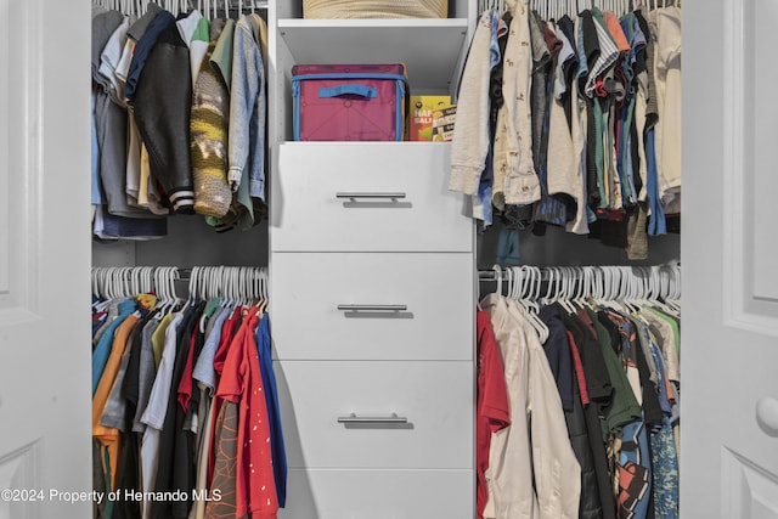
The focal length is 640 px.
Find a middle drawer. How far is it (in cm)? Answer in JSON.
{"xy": [372, 306], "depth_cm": 189.4}
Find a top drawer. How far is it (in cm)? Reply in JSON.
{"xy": [367, 198], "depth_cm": 190.1}
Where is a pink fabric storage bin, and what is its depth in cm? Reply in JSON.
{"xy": [349, 102], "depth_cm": 196.2}
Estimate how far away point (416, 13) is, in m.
1.950
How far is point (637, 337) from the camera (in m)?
1.914
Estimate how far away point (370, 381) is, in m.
1.911
